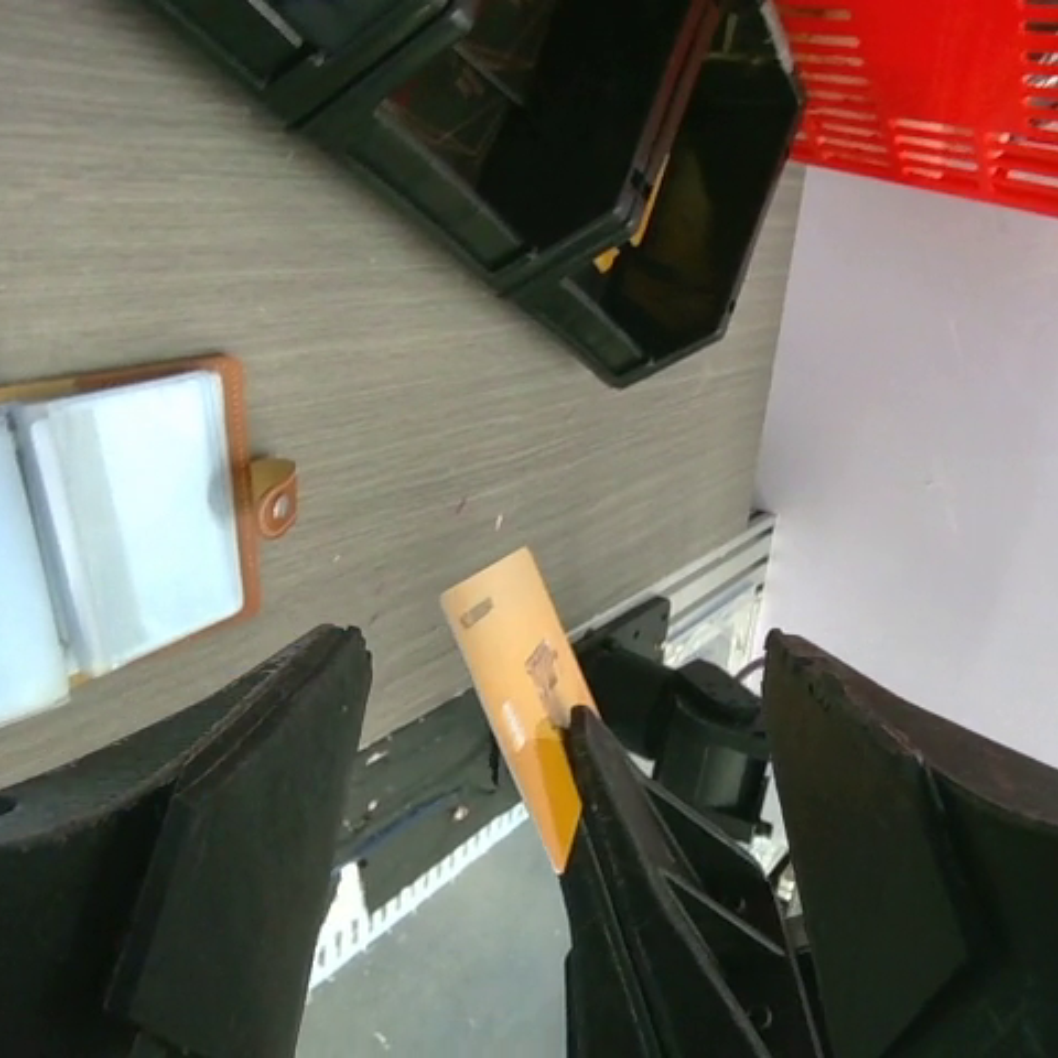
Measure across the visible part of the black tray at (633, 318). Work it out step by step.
Actual size ~ 18.0 cm
Edges: (582, 360), (796, 82)
Size in the image = sqrt((796 - 582)**2 + (360 - 82)**2) = 351 px
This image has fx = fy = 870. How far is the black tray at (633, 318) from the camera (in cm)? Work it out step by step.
Distance = focal length * actual size / size in the image = 870 * 18.0 / 351 = 44.6 cm
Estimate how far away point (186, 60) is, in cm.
26.7
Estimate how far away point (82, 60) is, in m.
0.24
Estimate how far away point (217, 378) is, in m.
0.30
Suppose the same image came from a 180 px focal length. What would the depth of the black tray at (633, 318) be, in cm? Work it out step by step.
Distance = focal length * actual size / size in the image = 180 * 18.0 / 351 = 9.2 cm
